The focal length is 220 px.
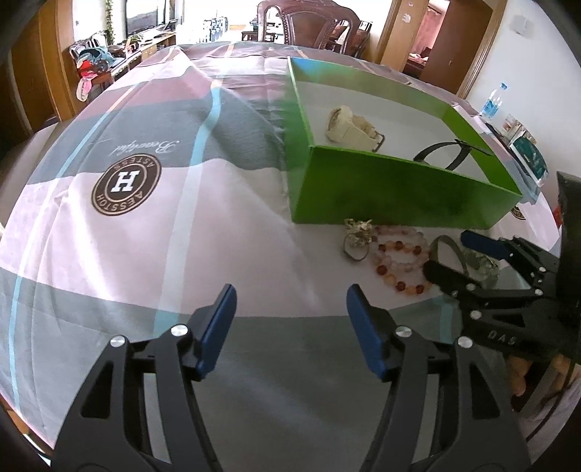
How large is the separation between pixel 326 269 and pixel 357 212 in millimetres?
49

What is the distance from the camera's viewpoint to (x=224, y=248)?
15.2cm

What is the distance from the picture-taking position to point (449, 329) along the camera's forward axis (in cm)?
13.9

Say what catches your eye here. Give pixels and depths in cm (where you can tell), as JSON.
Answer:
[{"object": "water bottle", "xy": [494, 102]}, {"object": "gold brooch", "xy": [358, 232], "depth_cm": 16.2}, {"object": "round logo", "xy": [125, 191], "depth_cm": 16.5}, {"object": "green box", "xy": [392, 185], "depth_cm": 13.9}, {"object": "black watch", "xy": [449, 153], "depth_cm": 28.6}, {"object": "silver bangle", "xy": [449, 247]}]

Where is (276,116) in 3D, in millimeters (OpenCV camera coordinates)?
(-18, -143, 254)

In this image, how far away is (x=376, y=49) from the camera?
1560mm

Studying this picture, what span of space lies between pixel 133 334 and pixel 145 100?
13.48 inches

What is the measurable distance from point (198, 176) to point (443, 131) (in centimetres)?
37.7

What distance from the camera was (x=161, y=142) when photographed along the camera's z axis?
205 mm

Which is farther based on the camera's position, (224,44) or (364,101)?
(224,44)

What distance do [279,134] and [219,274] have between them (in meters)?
0.167

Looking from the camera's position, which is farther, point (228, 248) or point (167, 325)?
point (228, 248)

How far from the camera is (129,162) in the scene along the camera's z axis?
18.4 centimetres

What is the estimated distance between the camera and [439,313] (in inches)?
5.78

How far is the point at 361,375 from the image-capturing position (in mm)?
117

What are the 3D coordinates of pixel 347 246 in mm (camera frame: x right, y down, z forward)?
(43, 12, 167)

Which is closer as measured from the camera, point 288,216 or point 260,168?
point 288,216

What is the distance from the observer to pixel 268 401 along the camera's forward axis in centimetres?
10.2
